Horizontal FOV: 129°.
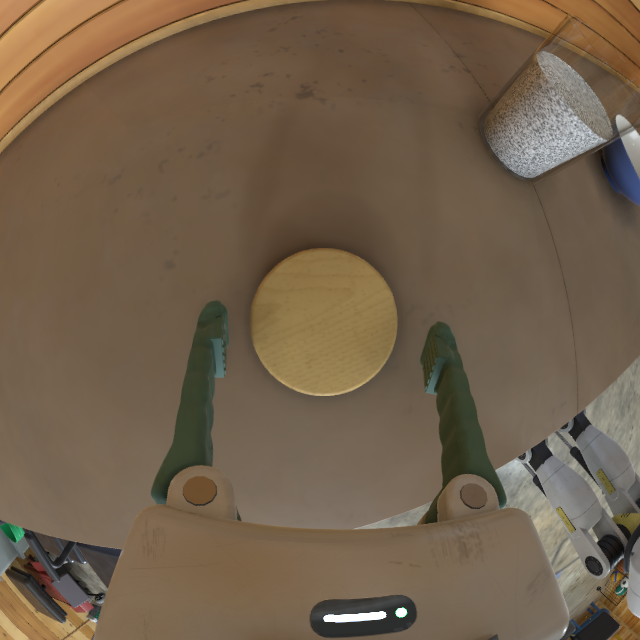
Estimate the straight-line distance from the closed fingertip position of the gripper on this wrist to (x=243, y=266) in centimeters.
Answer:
8.6

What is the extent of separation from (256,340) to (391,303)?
0.093 metres

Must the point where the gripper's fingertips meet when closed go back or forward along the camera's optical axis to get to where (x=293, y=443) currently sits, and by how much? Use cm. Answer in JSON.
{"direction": "forward", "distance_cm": 3.4}

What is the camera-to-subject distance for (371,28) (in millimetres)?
210

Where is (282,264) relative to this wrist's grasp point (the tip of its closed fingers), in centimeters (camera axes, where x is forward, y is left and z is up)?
(0.7, 3.0, 4.5)

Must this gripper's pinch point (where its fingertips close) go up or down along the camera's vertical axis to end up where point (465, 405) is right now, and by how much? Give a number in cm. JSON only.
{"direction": "down", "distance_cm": 2.8}

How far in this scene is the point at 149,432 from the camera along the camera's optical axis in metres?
0.204

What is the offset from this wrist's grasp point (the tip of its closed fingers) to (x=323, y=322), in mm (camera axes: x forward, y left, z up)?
(9, 3, 7)

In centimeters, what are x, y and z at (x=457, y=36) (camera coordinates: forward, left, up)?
(21.6, -19.0, 39.1)

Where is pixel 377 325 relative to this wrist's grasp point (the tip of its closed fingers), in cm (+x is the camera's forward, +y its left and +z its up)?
(1.0, -3.3, 0.5)

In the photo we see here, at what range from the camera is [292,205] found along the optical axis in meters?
0.209

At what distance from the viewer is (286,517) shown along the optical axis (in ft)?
0.690

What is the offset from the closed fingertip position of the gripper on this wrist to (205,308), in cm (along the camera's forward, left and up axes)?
(-2.2, 7.2, 1.5)

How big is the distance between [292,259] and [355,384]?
9.3 centimetres

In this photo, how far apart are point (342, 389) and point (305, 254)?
9.3 cm

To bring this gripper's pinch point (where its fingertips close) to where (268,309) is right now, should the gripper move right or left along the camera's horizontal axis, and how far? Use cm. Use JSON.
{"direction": "left", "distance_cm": 3.9}

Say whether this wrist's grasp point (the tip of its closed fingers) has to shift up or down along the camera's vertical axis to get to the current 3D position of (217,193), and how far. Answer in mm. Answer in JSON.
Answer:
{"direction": "up", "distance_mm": 112}

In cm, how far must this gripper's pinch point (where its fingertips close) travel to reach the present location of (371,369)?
4.0

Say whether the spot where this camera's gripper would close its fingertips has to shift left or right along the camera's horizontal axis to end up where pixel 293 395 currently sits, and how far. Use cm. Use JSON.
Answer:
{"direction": "left", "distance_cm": 2.6}

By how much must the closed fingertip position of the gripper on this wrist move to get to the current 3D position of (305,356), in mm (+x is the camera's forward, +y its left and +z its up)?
(8, 15, -15)
